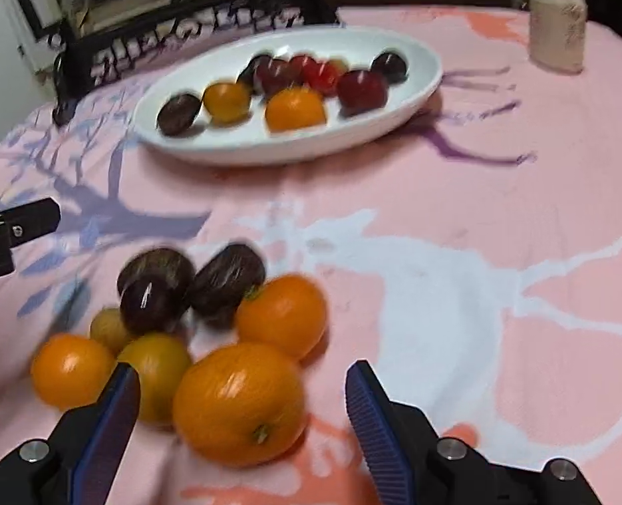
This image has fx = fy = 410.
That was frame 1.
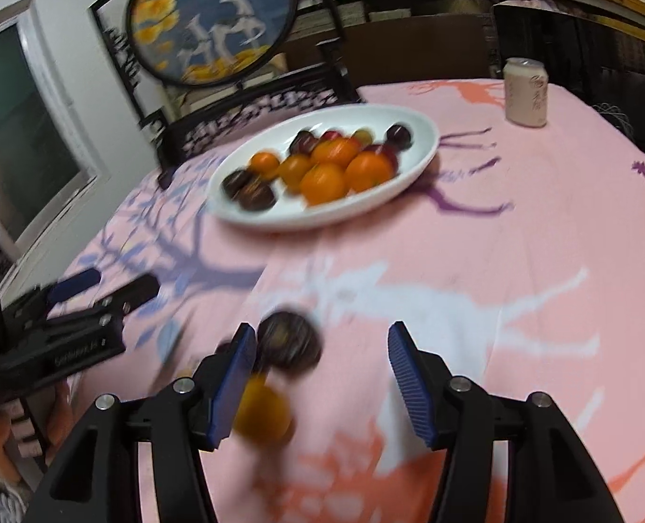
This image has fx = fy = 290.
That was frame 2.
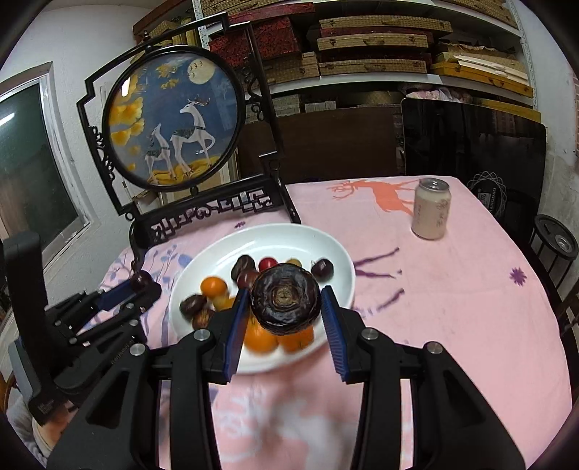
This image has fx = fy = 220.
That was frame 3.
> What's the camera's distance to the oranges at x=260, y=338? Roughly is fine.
Maybe 21 centimeters.
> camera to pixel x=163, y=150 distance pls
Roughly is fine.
Close to 37 centimeters.
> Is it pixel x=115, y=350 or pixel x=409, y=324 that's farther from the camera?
Pixel x=409, y=324 is the more distant one.
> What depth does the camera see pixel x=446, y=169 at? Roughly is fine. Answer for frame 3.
Estimated at 84 centimeters.
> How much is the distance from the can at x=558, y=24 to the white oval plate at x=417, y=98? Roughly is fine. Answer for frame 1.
They're about 24 centimeters apart.
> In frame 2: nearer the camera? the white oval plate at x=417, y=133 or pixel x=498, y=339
pixel x=498, y=339
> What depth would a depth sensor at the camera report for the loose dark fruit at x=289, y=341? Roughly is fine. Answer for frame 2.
Depth: 16 centimeters.
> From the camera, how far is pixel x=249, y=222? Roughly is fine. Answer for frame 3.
The depth is 48 centimeters.
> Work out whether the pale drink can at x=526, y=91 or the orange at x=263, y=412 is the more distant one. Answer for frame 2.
Looks like the pale drink can.
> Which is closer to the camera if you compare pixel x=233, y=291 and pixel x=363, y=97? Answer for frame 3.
Pixel x=233, y=291 is closer to the camera.
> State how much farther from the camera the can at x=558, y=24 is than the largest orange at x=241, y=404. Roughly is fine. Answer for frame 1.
About 19 centimeters.
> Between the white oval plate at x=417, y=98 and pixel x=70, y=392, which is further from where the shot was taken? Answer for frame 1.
The white oval plate at x=417, y=98 is the more distant one.
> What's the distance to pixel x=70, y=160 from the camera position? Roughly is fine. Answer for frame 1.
Pixel x=70, y=160 sits about 35 centimeters away.
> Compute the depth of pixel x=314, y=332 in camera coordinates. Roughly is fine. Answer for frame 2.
I'd say 16 centimeters.
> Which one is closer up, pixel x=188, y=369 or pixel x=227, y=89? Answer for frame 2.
Pretty sure it's pixel x=188, y=369.
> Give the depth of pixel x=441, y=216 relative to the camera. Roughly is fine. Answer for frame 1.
Depth: 21 centimeters.
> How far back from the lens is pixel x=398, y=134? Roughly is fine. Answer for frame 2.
About 28 centimeters from the camera.
